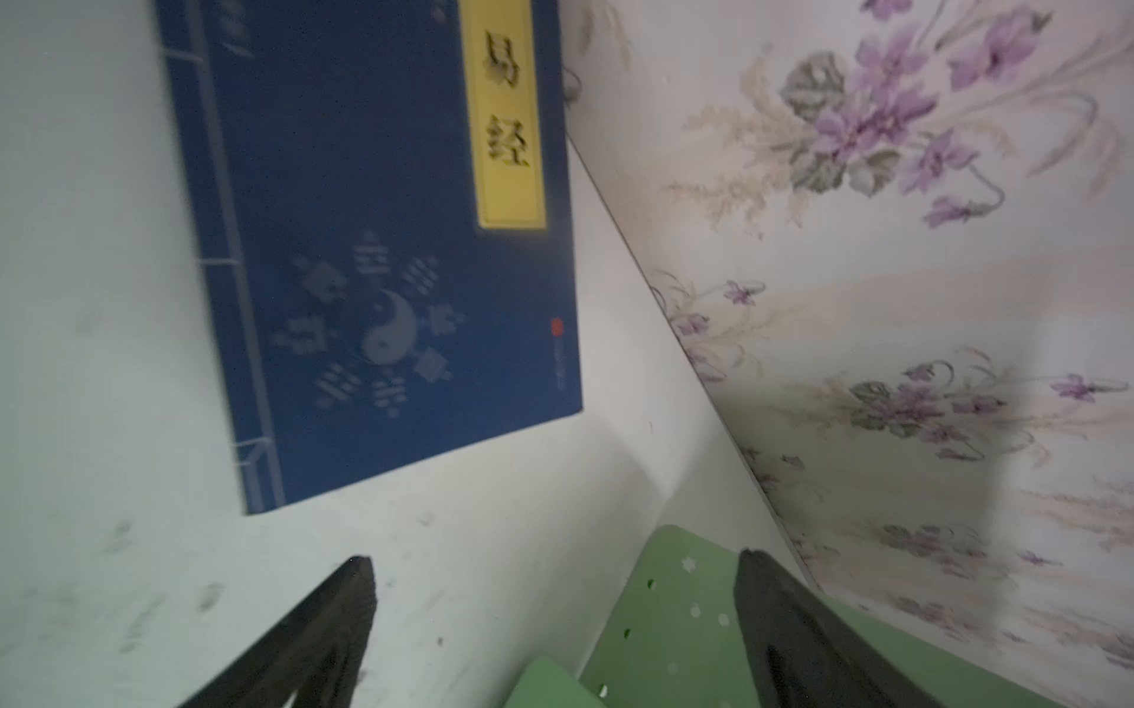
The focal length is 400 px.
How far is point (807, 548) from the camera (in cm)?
53.8
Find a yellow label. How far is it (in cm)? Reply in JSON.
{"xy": [498, 40], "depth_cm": 15.6}
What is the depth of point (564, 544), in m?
0.221
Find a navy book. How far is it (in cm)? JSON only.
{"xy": [372, 119], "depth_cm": 13.3}
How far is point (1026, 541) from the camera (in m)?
0.335
